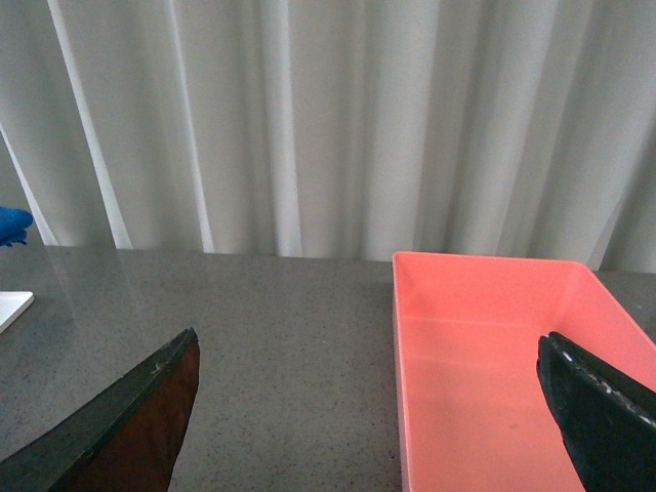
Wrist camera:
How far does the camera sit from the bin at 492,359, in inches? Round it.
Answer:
20 inches
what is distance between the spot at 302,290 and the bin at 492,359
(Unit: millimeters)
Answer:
289 millimeters
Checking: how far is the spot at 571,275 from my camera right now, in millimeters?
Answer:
519 millimeters
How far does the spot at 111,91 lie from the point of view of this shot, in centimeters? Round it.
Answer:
61 centimeters
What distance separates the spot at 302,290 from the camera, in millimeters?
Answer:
643 millimeters
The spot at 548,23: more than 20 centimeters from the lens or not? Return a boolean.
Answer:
true
